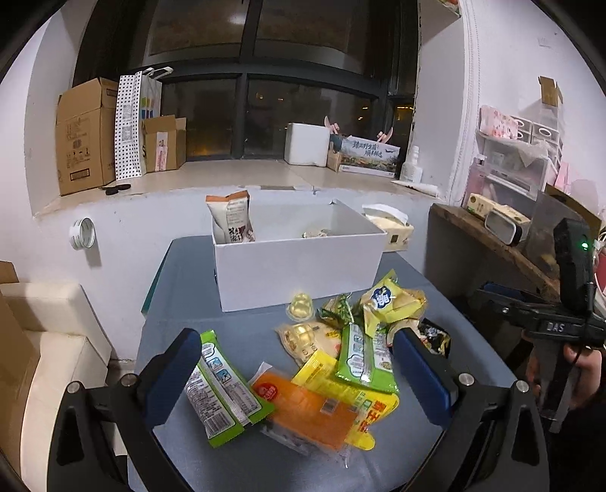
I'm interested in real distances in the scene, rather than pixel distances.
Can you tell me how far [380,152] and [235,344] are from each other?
3.126 ft

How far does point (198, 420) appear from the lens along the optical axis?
195mm

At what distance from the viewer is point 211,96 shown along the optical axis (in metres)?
0.80

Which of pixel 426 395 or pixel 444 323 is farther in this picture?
pixel 444 323

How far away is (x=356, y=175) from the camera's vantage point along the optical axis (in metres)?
0.86

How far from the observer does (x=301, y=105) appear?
37.05 inches

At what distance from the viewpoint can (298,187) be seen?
0.59 metres

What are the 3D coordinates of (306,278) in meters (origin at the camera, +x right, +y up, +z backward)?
(0.012, -0.027, -0.369)

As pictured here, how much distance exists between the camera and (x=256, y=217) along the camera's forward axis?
1.633ft

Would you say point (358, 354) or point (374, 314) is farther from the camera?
point (374, 314)

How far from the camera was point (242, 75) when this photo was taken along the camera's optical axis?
761mm

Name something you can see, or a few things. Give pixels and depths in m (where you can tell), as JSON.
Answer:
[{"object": "white box", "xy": [299, 261], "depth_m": 0.346}, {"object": "green packet", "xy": [220, 386], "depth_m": 0.217}, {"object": "blue-grey table", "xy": [242, 333], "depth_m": 0.318}, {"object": "wooden shelf", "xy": [489, 235], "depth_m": 0.527}, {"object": "orange packet", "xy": [303, 409], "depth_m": 0.206}, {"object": "cream sofa", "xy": [57, 341]}]

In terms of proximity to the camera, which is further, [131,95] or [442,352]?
[131,95]

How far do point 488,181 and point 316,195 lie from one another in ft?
2.48

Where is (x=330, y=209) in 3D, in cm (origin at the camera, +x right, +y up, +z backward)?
(7.7, 12.6, -55.2)

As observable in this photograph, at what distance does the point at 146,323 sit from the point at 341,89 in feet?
4.04

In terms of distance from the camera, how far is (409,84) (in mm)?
815

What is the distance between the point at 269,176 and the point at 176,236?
1.045 feet
